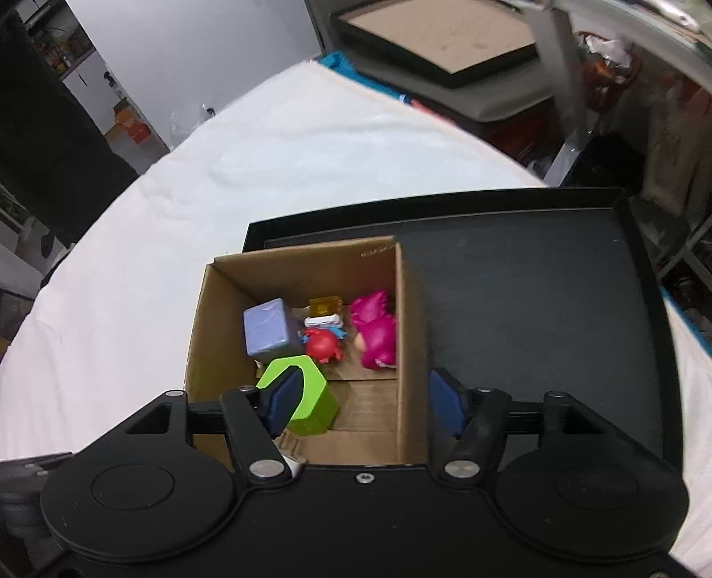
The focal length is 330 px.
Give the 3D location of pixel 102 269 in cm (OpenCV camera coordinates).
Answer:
(-43.8, -4.1, 42.6)

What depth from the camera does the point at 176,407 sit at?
0.251ft

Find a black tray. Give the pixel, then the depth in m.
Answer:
(535, 284), 0.270 m

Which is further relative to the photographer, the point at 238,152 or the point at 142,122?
the point at 142,122

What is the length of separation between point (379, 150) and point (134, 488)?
0.404 meters

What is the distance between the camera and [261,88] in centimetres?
52.7

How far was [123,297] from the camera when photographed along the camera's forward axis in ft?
1.262

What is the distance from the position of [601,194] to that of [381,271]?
9.60 inches

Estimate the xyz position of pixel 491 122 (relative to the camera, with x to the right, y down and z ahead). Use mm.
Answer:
(182, -249, 410)

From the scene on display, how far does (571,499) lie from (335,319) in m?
0.230

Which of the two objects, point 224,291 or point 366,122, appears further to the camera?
point 366,122

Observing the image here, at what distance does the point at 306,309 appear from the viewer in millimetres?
288

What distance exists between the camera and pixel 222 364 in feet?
0.773

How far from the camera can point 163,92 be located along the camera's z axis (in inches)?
40.06

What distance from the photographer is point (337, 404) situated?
0.819ft

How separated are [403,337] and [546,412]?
4.30 inches

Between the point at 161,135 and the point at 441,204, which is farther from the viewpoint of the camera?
the point at 161,135

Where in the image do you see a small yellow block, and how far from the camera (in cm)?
[325,304], 27.5 cm

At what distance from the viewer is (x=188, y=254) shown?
0.384 m
